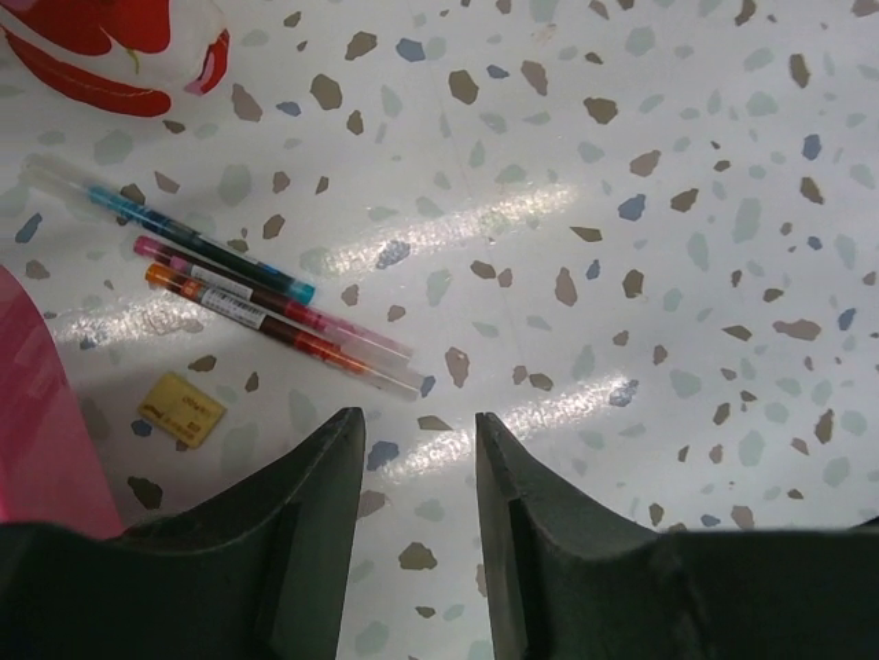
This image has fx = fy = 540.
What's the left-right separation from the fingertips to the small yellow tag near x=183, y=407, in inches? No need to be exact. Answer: 5 in left
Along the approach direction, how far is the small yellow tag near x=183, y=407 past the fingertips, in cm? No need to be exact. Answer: ~6 cm
